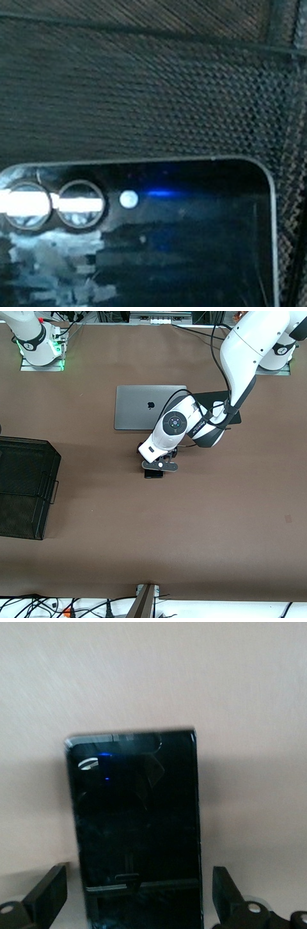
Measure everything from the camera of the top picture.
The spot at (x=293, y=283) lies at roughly 23.6 cm from the camera.
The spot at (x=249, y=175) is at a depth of 14.5 cm.
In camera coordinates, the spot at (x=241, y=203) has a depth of 14.5 cm.
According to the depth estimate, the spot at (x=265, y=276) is 14.4 cm from the camera.
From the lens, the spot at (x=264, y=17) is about 34.0 cm away.
